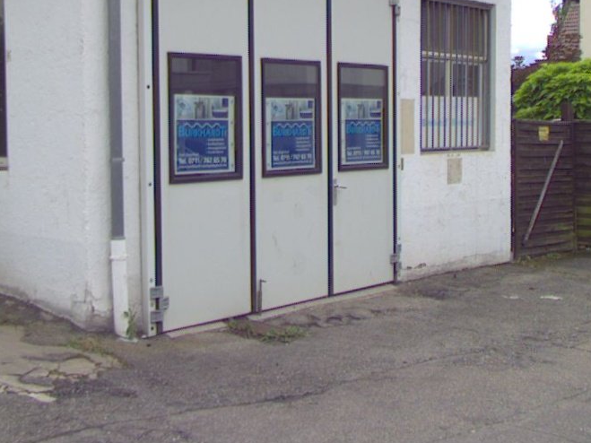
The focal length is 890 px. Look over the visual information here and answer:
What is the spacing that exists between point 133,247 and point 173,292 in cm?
49

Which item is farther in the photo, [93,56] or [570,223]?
[570,223]

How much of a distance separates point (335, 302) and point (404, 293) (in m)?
0.87

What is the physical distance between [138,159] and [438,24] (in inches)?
189

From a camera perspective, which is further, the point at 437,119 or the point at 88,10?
the point at 437,119

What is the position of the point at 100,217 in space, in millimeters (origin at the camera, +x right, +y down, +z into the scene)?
(-1545, -30, 6950)

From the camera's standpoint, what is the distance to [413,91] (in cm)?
1008

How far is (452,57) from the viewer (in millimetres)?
10873

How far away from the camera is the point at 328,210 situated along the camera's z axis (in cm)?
891

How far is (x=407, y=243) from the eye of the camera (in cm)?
1015

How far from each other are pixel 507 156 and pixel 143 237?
605cm

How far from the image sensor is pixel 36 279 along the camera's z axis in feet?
24.5

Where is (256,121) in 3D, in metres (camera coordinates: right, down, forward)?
(-0.35, -0.87, 7.98)

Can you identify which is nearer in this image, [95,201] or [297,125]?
[95,201]

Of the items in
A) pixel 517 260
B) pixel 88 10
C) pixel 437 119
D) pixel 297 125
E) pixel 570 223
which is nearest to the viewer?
pixel 88 10

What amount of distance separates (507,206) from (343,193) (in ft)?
11.5

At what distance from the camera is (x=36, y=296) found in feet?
24.4

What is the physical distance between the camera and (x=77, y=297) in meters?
7.06

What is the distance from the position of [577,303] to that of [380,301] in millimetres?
2001

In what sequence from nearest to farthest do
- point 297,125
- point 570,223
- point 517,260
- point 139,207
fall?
point 139,207
point 297,125
point 517,260
point 570,223

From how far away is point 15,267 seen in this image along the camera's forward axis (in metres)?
7.64

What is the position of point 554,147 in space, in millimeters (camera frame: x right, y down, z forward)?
(3578, -1007, 12746)

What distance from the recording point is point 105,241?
7.02m
